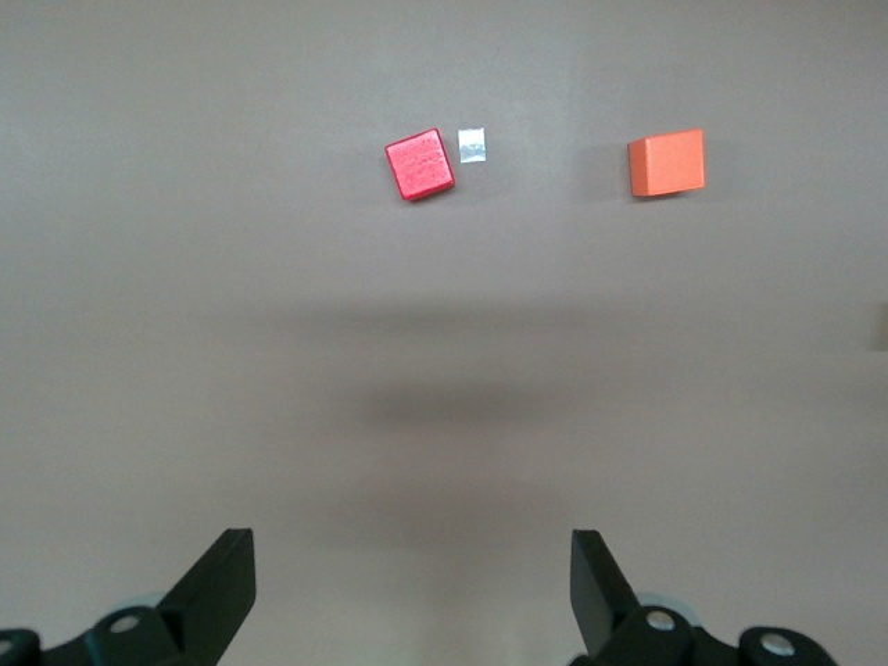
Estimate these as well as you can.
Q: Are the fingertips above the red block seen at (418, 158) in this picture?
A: no
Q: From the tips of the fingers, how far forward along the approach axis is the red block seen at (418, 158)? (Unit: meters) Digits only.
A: 0.328
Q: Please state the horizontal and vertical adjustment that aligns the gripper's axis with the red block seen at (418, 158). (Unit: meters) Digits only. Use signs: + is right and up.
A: -0.017, 0.193
